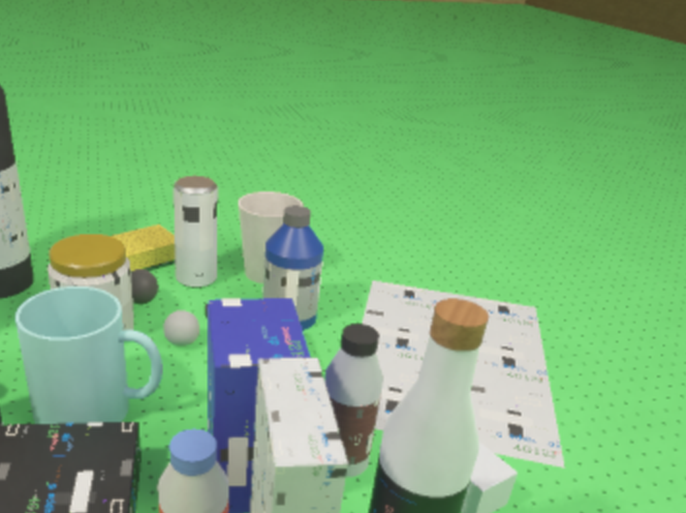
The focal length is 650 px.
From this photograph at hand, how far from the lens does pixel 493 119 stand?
67.97 inches

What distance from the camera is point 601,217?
1.18 meters

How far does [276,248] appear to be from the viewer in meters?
0.72

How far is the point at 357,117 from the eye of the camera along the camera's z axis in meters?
1.64

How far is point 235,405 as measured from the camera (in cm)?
45.5

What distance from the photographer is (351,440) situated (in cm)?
54.0

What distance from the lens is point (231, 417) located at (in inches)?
18.06

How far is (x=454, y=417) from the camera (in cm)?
38.8
